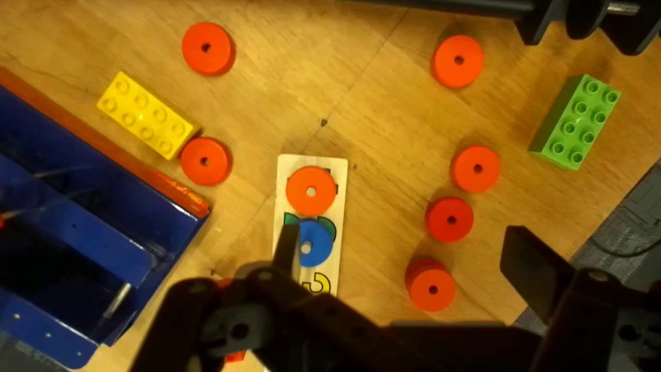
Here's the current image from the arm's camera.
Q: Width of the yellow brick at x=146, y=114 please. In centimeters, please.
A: 3.2 centimeters.
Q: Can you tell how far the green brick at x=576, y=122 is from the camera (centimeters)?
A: 27.6 centimeters.
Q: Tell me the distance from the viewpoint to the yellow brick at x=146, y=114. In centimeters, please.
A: 27.0 centimeters.
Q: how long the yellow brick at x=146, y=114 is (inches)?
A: 2.6 inches.
